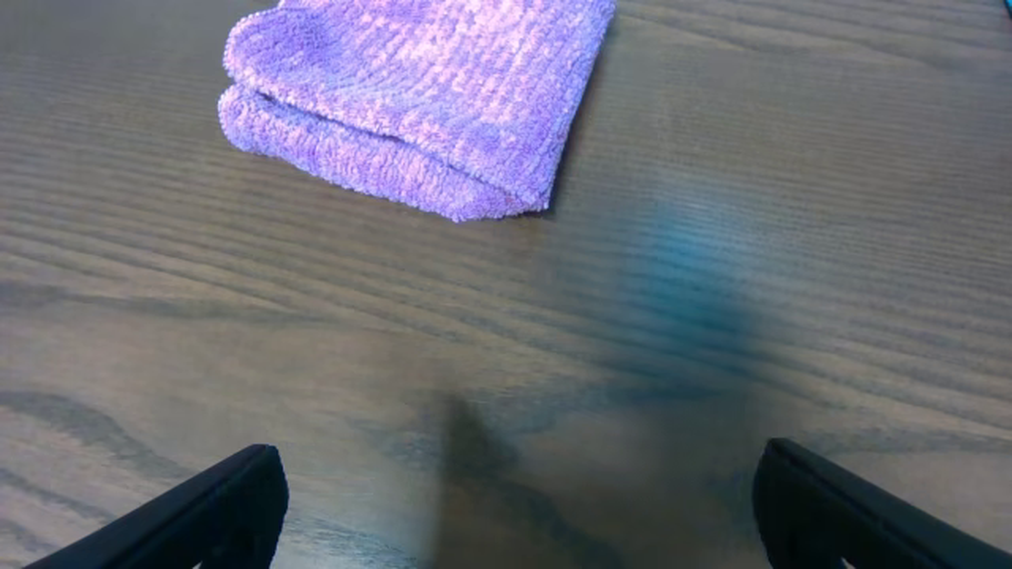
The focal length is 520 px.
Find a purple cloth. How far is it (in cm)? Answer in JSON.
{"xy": [408, 95], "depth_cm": 21.4}
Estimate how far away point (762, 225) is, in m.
0.209
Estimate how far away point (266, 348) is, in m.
0.195
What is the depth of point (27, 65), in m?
0.280
